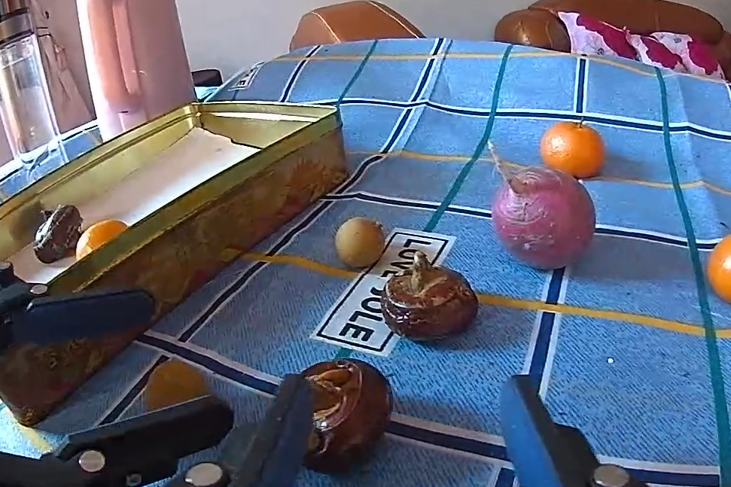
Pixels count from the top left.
The gripper's maximum opening is 20 mm. Is the dark brown fruit at column 425, row 303 too wide to go between the fingers?
Yes.

Which direction, right or left, gets the gold tin tray at column 174, row 248 over to the dark brown fruit at column 425, row 303?
Right.

